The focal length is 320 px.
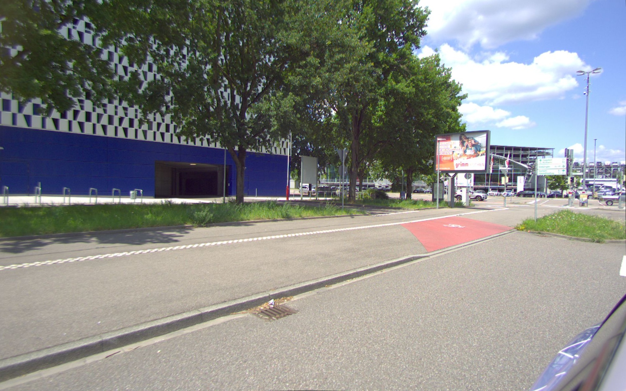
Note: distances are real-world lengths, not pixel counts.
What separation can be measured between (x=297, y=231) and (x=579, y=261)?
22.6 feet

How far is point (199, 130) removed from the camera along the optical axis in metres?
17.0

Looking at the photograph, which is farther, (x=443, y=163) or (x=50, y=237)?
(x=443, y=163)

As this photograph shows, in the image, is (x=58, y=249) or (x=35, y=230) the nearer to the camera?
(x=58, y=249)

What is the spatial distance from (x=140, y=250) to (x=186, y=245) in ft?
3.19

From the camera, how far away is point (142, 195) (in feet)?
85.9

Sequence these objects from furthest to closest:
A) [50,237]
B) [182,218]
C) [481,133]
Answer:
[481,133] → [182,218] → [50,237]

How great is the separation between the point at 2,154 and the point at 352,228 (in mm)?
22501

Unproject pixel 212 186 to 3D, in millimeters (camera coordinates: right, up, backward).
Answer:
(-14763, 808, -49423)

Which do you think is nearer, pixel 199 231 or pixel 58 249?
pixel 58 249

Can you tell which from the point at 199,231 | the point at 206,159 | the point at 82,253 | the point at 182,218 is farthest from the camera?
the point at 206,159

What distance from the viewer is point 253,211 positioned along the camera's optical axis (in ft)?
39.0

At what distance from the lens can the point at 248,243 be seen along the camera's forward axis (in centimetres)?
773

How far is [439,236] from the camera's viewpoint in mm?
10499

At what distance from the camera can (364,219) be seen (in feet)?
45.9

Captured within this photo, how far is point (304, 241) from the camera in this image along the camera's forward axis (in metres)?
8.17

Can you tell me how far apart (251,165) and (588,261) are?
30.1m

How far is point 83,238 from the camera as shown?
7.60m

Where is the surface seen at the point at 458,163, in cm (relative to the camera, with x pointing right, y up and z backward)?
(1082, 199, -2346)

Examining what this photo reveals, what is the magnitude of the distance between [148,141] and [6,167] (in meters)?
8.86

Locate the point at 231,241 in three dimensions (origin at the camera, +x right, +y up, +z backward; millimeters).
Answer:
(-1884, -1162, -7832)

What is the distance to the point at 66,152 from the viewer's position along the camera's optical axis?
22.4 metres

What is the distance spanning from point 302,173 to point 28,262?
25008 mm
